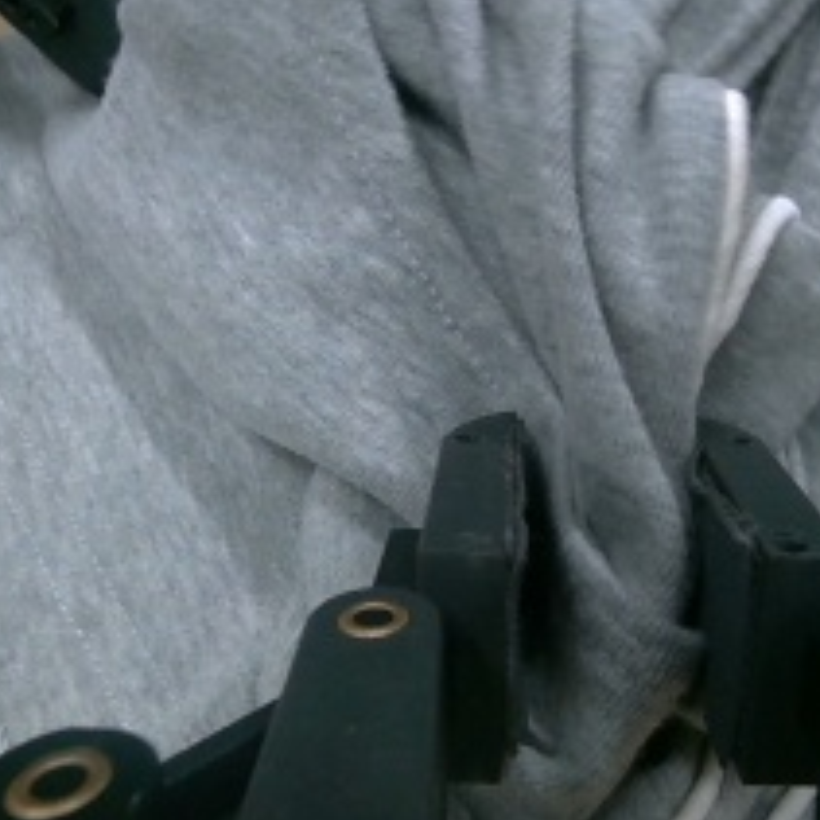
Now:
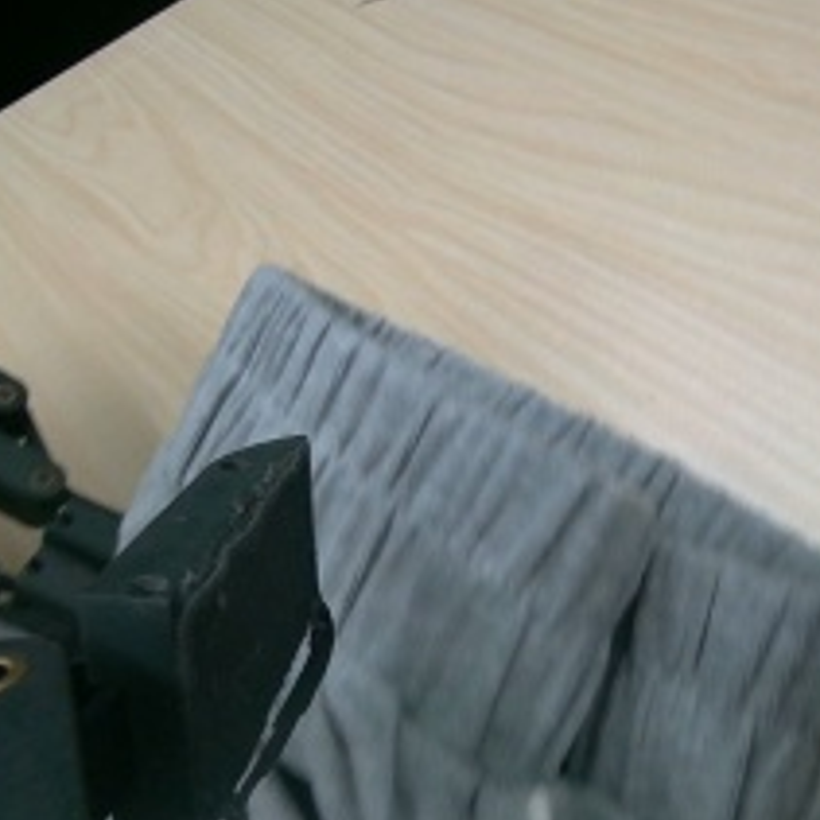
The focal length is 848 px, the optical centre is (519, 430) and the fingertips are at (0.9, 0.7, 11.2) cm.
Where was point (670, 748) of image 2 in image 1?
[818, 91]
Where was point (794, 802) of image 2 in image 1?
out of view
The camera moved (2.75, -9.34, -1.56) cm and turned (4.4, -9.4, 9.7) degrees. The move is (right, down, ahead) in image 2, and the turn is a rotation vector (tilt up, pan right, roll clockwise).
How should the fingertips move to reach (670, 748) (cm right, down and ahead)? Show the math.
In image 1: (818, 91)
Lens distortion: small
Corrected for the turn = (818, 91) rotated by (-4.4, 9.4, -9.7) degrees = (912, 85)
Parallax in y = 85 - 748 = -663 px
Pixels from centre = 85 - 430 = -345 px
Depth = (focal length * move down - pixels from centre * move ahead) / parallax = (848 * (-9.34) - (-345) * (-1.56)) / (-663) = (-7920.32 - 538.2) / (-663) = -8458.52 / (-663) = 12.8 cm
Right of the camera = (x - centre x) * depth / focal length = (670 - 519) * 12.8 / 848 = 2.3 cm
Down from the camera = (y - centre y) * depth / focal length = (748 - 430) * 12.8 / 848 = 4.8 cm
From the fingertips = (right, down, depth) - fingertips = (2.3, 4.8, 12.8) - (0.9, 0.7, 11.2) = (1.4, 4.1, 1.6) cm
Between the fingers? no
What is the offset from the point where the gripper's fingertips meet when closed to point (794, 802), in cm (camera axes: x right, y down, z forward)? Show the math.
In image 1: out of view, so can't triangulate
Estimated depth ~ 12.0 cm
Right of the camera = (x - centre x) * depth / focal length = (794 - 519) * 12.0 / 848 = 3.9 cm
Down from the camera = (y - centre y) * depth / focal length = (802 - 430) * 12.0 / 848 = 5.3 cm
From the fingertips = (right, down, depth) - fingertips = (3.9, 5.3, 12.0) - (0.9, 0.7, 11.2) = (3.0, 4.6, 0.8) cm
Between the fingers? no
